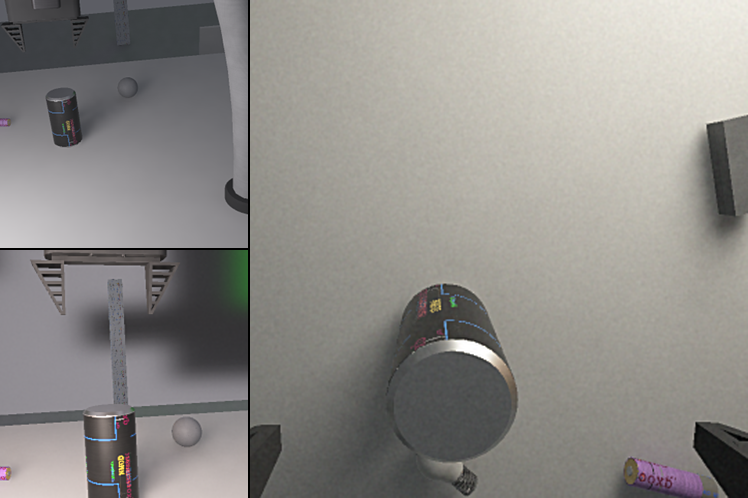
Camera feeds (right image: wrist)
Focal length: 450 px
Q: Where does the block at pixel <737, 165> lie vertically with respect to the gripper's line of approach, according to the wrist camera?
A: 0.061 metres up.
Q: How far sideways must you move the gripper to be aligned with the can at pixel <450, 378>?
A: 0.008 metres to the left.
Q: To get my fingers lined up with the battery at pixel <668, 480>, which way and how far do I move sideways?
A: 0.164 metres to the right.
